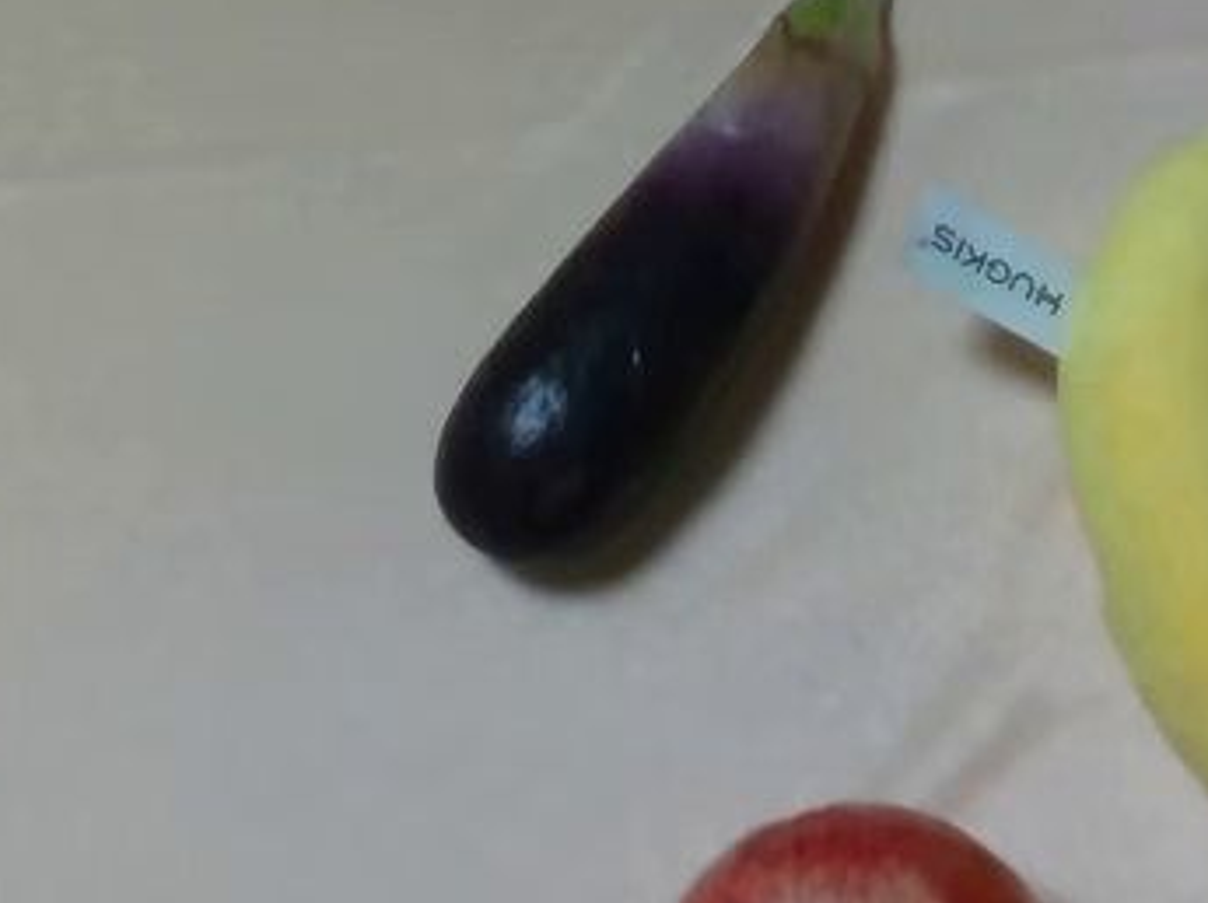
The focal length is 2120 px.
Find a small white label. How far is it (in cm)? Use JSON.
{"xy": [992, 271], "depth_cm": 41.4}
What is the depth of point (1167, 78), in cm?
46.1
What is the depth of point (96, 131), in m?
0.49
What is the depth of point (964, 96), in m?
0.46
